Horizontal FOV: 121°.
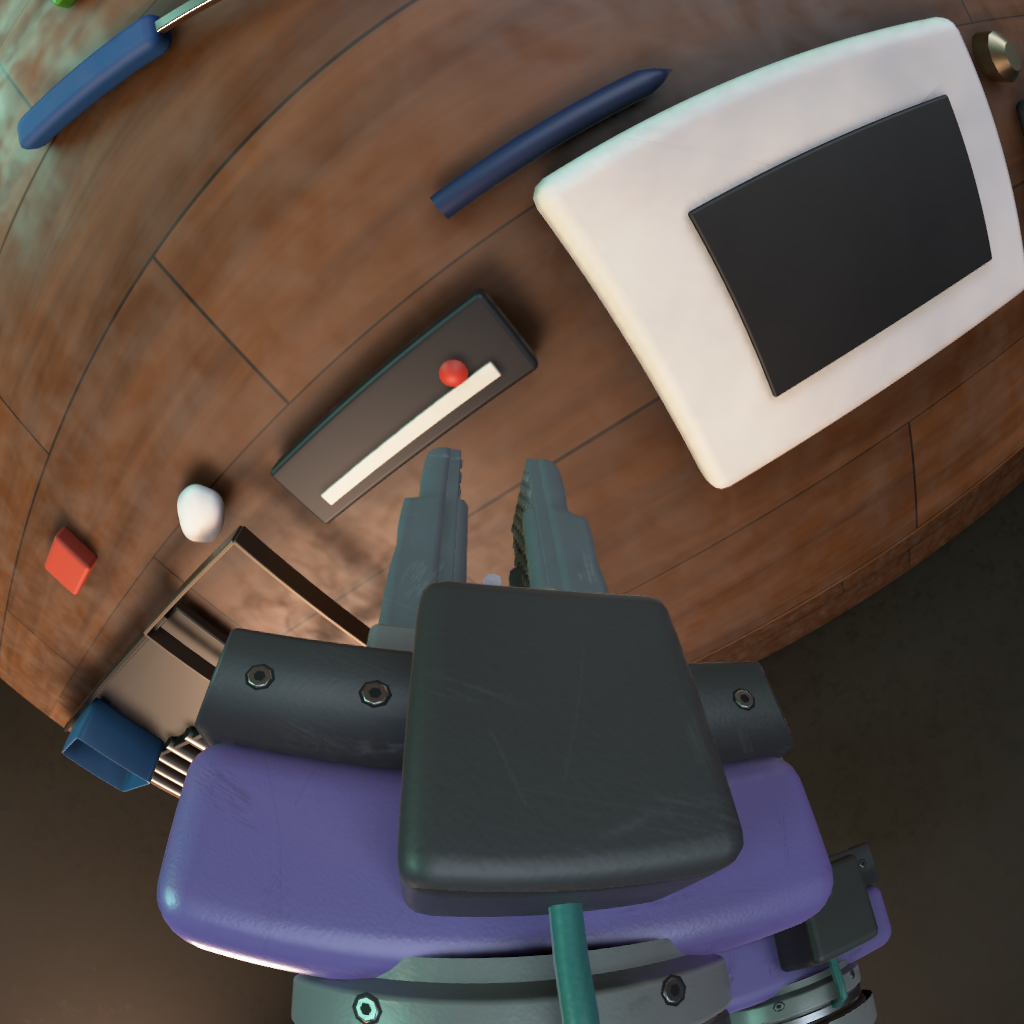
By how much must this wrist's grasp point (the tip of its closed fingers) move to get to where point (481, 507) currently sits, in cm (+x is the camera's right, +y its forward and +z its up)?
(-1.3, 17.8, -0.4)

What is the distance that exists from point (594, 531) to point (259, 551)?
242 mm

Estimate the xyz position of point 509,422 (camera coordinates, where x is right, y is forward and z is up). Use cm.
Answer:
(-0.2, 29.9, 5.6)

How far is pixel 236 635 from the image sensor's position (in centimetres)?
6.7

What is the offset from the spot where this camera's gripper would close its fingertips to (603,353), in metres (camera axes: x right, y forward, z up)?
(0.062, 0.116, 0.087)

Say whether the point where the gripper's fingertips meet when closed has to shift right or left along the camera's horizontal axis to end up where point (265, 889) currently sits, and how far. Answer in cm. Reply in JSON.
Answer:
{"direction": "left", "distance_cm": 2.0}

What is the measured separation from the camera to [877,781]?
111.3 centimetres

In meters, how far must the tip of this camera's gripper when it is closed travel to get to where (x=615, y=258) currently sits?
0.14

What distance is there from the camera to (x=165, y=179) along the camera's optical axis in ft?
0.61

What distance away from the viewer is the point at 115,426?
0.28 metres

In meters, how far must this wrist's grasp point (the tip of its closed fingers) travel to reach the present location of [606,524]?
0.21

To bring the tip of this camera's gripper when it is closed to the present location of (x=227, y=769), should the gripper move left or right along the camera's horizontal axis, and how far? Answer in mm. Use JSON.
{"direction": "left", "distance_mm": 29}

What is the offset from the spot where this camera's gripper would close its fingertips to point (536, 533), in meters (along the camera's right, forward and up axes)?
(0.014, -0.038, -0.013)

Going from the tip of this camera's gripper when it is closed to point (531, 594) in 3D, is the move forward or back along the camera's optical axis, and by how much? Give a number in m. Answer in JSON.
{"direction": "back", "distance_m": 0.102}

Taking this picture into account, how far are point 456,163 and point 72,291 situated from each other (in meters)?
0.28

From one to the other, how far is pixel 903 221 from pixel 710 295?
0.14 m

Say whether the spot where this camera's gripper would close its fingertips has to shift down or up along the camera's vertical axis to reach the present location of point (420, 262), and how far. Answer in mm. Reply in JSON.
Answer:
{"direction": "up", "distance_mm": 130}

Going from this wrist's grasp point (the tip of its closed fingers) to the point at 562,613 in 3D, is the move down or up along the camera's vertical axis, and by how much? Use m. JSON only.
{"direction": "down", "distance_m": 0.019}

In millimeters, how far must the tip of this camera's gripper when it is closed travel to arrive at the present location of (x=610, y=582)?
250

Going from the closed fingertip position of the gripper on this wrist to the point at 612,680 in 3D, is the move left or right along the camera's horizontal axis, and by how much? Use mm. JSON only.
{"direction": "right", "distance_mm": 18}
